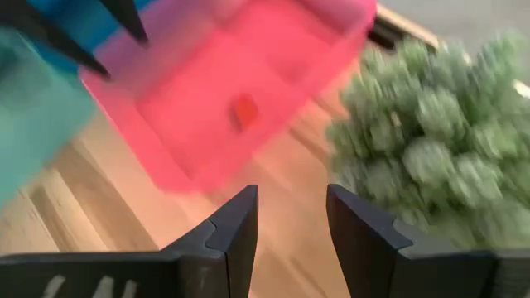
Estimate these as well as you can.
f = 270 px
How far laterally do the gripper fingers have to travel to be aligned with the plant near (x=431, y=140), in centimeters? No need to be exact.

7 centimeters to the right

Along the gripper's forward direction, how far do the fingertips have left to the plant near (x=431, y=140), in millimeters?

~29 millimeters

